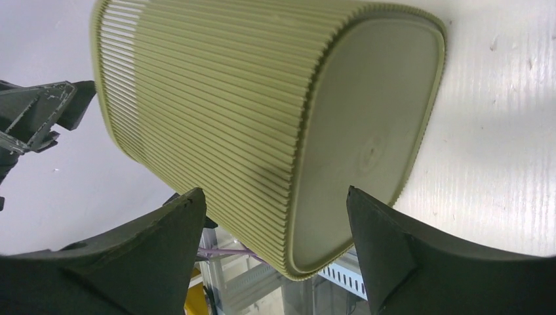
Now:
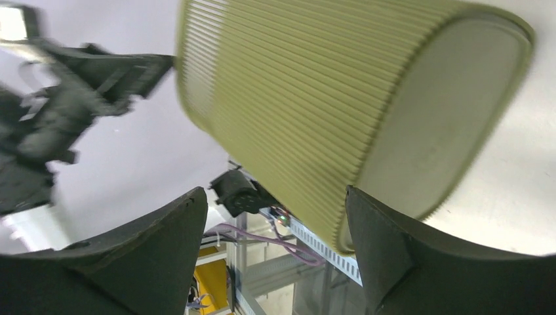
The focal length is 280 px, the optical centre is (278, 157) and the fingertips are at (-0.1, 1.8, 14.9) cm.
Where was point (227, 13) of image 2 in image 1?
[136, 33]
